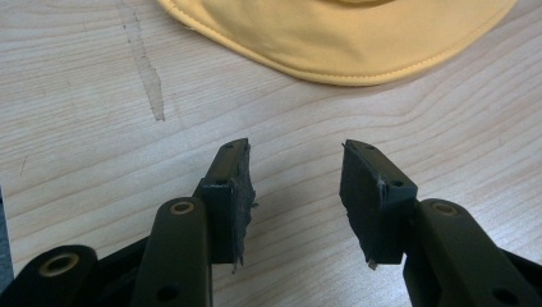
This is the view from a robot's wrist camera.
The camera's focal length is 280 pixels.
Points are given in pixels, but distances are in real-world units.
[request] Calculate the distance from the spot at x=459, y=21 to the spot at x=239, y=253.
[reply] 16.5 cm
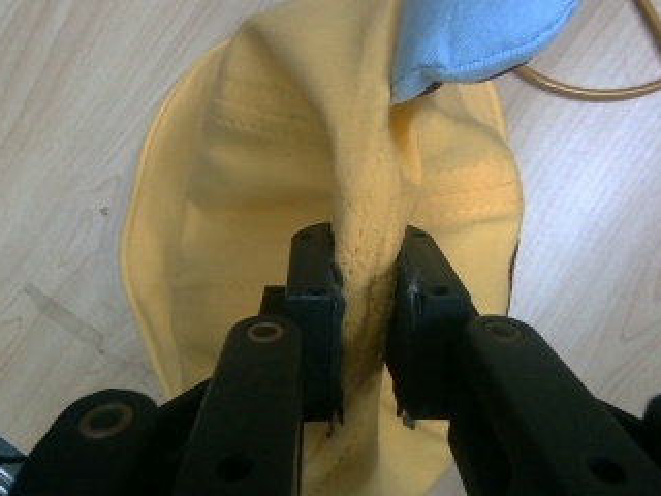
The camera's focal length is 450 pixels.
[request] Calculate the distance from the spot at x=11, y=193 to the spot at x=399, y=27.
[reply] 25.1 cm
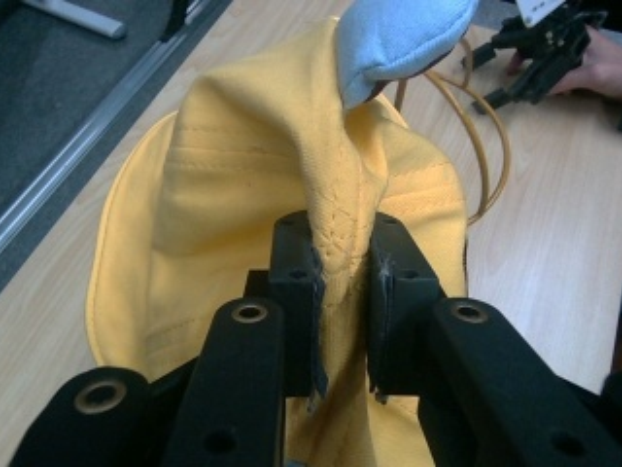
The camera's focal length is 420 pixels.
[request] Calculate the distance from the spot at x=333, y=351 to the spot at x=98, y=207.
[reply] 48.3 cm
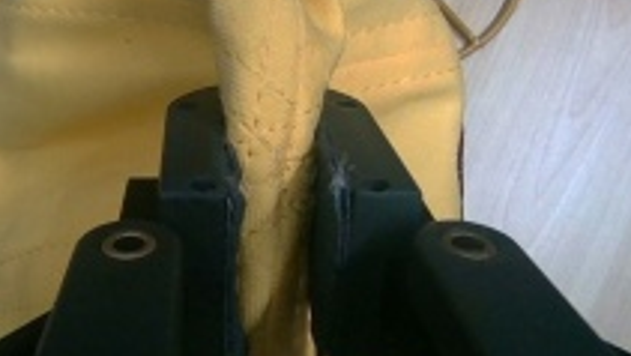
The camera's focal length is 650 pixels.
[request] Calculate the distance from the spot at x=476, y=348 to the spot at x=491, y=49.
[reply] 34.3 cm
